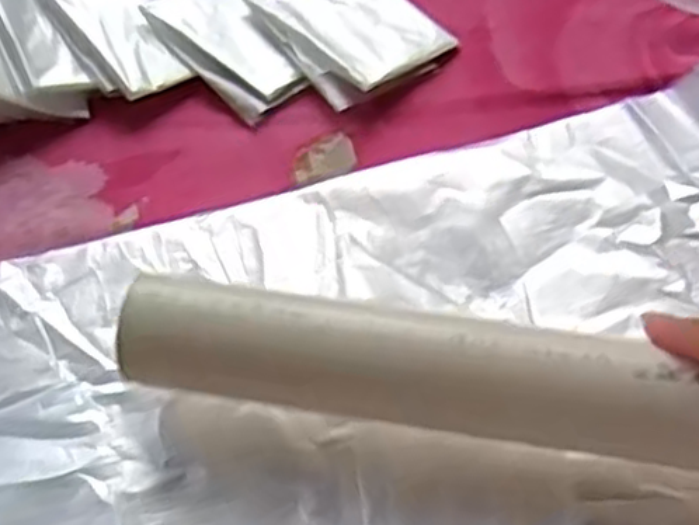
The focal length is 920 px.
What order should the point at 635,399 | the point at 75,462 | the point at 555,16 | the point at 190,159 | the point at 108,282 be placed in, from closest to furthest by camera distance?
the point at 635,399
the point at 75,462
the point at 108,282
the point at 190,159
the point at 555,16

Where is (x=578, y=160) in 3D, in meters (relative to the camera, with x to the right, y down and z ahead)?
(0.100, -0.044, 0.398)

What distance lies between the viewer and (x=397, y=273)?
1.162 feet

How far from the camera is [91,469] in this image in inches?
12.92

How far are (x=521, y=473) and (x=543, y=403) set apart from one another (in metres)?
0.043

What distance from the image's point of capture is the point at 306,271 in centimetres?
37.2

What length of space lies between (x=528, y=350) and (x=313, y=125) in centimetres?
17.9

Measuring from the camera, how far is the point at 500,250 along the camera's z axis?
36.9 centimetres

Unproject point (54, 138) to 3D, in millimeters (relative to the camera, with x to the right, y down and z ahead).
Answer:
(-137, -58, 430)

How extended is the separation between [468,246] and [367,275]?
0.044 m

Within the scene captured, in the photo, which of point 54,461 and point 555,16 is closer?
point 54,461

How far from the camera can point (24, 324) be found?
1.184 ft

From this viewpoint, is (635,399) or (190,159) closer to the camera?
(635,399)

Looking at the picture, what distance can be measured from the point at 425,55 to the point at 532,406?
0.210m

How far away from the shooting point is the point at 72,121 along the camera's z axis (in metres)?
0.432

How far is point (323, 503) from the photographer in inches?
12.54

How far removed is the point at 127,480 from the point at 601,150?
0.238 metres

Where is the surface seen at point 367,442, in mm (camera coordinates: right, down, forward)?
(6, 64, 330)

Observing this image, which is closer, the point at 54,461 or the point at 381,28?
the point at 54,461

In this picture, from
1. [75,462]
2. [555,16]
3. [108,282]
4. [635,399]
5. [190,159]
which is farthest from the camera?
[555,16]

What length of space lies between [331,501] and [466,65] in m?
0.231

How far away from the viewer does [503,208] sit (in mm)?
385

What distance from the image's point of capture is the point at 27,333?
0.359 meters
